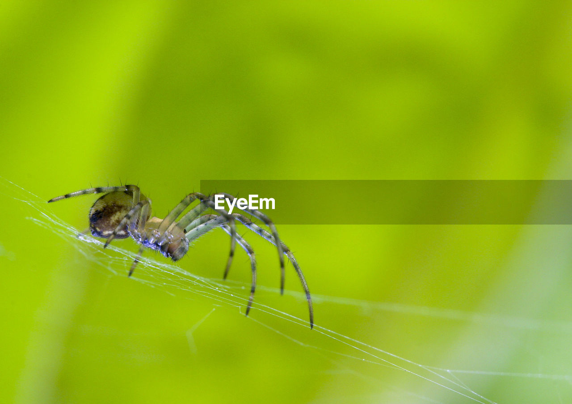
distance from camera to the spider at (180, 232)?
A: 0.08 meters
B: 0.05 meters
B
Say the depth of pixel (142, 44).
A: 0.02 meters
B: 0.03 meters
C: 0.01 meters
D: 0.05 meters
D
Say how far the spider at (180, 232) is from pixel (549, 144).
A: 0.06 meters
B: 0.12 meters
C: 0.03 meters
C
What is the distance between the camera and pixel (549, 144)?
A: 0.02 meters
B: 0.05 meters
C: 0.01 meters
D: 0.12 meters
B
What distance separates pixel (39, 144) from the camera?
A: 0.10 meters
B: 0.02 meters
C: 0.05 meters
C
